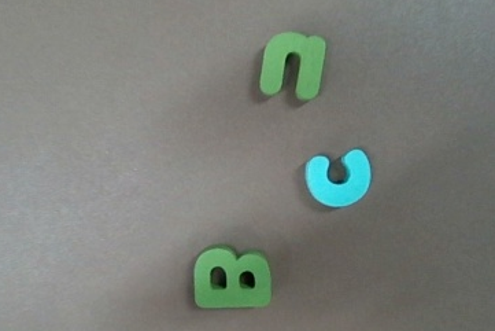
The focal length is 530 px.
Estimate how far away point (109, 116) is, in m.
0.22
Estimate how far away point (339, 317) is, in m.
0.23
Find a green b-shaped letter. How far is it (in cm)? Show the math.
Pixel: (226, 279)
Edge pixels: (194, 277), (270, 277)
Size in pixels = 270 - 194 = 76 px
Real size ≈ 3.2 cm
Distance = focal length × real size / size in pixels = 530 × 3.2 / 76 = 22.3 cm
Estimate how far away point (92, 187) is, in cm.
22.4
